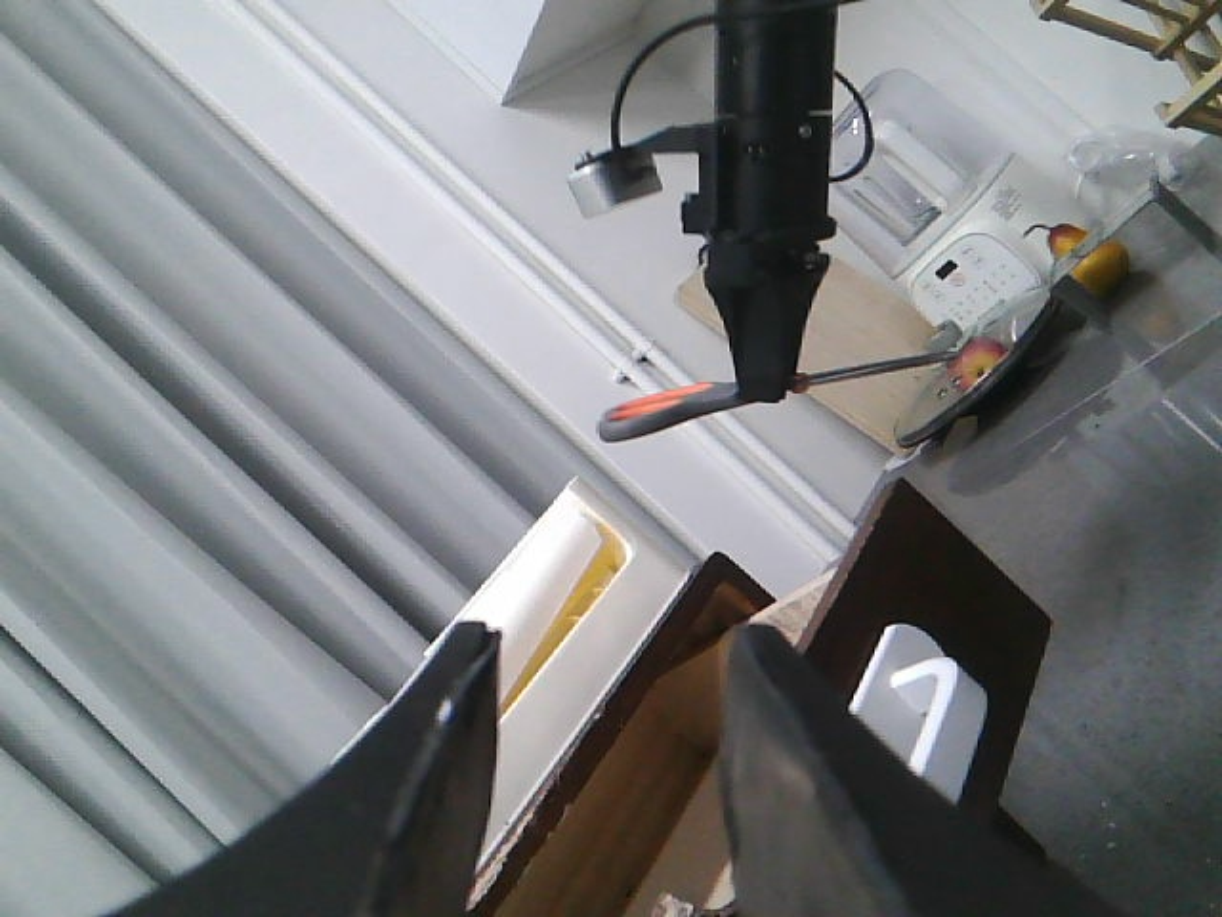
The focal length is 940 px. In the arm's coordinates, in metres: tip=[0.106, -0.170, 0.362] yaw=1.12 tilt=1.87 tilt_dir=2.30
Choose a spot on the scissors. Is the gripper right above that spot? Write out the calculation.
Scissors: at (728, 398)
Where the gripper would land: (733, 797)
Offset right in the picture ≈ 0.115 m
Offset up in the picture ≈ 0.352 m
Picture right, in the arm's axes = (cos(yaw), sin(yaw)) = (cos(1.12), sin(1.12)) = (0.436, 0.900)
Picture up, in the arm's axes = (-sin(yaw), cos(yaw)) = (-0.900, 0.436)
Move = offset right × picture right + offset up × picture up = 0.115 × (0.436, 0.900) + 0.352 × (-0.900, 0.436) = (-0.267, 0.257) m
Target = tip + move = (0.106, -0.170) + (-0.267, 0.257) = (-0.161, 0.087) m
Distance to move = √((-0.267)² + 0.257²) = 0.371 m
Lined up (within 0.02 m)? 0.371 ≥ 0.02, so no
